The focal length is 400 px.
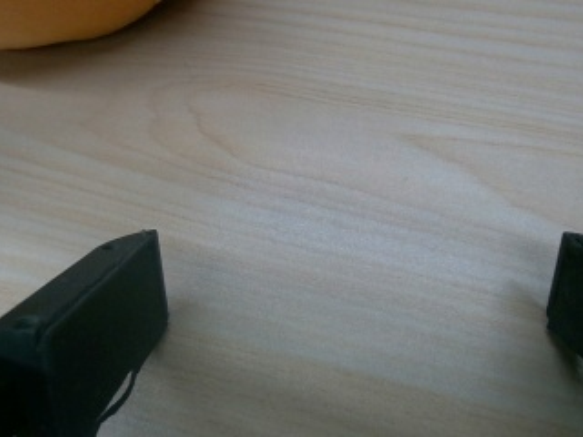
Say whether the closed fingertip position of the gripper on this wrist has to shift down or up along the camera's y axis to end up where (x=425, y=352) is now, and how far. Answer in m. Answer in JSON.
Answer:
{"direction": "down", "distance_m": 0.025}

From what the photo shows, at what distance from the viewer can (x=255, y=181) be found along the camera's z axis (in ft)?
0.38

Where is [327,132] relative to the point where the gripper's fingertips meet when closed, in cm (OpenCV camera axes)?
(-0.6, -3.3, 1.2)

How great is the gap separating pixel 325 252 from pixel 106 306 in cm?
5.6

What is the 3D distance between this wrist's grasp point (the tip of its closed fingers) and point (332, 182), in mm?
18

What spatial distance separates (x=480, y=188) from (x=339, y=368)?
6.4cm

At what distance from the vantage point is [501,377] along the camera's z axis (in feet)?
0.29

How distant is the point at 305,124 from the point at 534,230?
73 millimetres

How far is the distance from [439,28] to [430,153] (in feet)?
0.19

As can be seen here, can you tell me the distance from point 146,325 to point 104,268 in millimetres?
16

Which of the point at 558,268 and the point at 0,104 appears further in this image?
the point at 0,104

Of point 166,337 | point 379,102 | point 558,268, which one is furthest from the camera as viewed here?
point 379,102

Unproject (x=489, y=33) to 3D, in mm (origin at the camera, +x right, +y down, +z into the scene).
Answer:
(72, -68, 139)

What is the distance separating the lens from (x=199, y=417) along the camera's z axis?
90 mm

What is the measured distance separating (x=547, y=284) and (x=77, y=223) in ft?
0.42

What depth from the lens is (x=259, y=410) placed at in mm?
89

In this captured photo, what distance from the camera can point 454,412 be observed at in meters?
0.09

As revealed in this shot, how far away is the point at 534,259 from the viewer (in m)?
0.10

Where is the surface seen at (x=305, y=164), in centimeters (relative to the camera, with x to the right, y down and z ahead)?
(0.4, -1.6, 11.8)

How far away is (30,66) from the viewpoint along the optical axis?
0.14 metres

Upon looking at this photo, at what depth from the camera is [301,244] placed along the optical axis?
0.11 m

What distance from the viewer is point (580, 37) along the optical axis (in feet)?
0.44

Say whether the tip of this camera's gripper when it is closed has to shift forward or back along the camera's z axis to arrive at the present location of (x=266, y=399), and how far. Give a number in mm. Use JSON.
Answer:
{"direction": "back", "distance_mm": 21}

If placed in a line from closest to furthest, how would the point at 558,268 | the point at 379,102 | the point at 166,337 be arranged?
1. the point at 558,268
2. the point at 166,337
3. the point at 379,102

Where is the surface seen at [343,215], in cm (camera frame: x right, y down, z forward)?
(1.5, -0.1, 10.9)

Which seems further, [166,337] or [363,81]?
[363,81]

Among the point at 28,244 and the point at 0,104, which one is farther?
the point at 0,104
